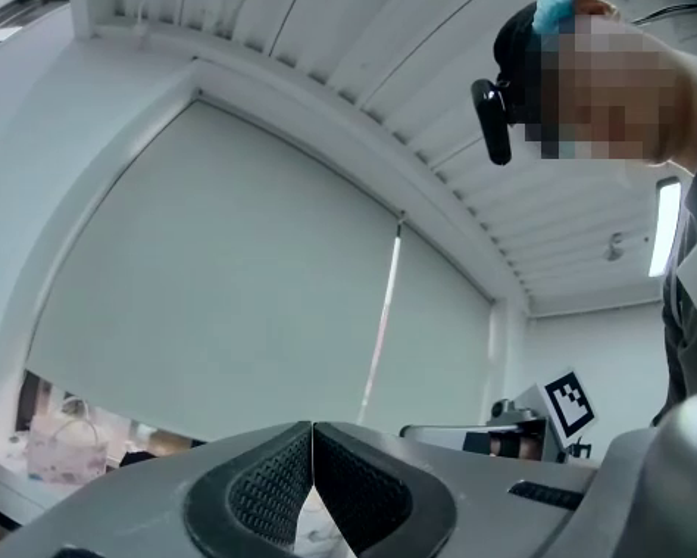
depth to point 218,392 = 0.778 m
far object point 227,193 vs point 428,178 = point 428,178
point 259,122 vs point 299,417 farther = point 259,122
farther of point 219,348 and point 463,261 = point 463,261
